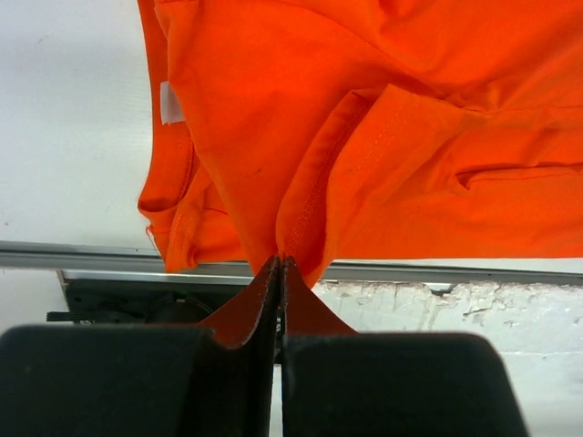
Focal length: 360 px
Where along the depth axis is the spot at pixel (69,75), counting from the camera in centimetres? Approx. 23.1 cm.
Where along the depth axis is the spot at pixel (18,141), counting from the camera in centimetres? Approx. 25.1 cm.
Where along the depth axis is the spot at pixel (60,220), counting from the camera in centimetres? Approx. 28.3 cm.
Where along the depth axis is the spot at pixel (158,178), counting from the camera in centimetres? Approx. 26.3 cm.
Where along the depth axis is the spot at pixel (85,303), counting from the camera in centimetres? Approx. 30.5 cm.
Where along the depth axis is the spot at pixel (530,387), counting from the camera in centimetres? Approx. 41.1 cm.
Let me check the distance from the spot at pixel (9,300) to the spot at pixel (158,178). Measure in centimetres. Approx. 19.1 cm.
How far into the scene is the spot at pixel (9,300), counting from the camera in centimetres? Approx. 31.3 cm.
